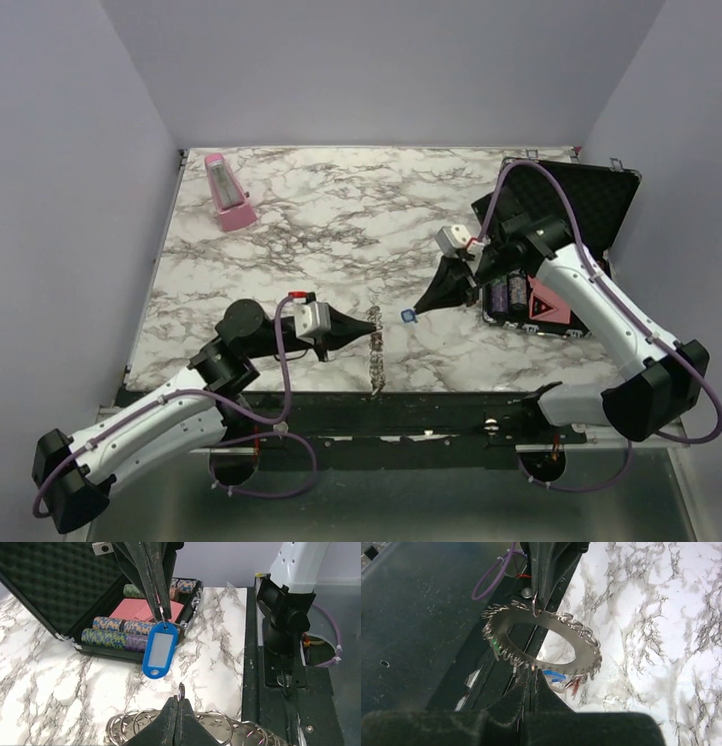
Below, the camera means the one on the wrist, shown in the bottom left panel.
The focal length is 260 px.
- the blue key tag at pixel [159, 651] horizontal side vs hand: left
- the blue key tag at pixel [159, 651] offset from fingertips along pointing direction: 0.050 metres
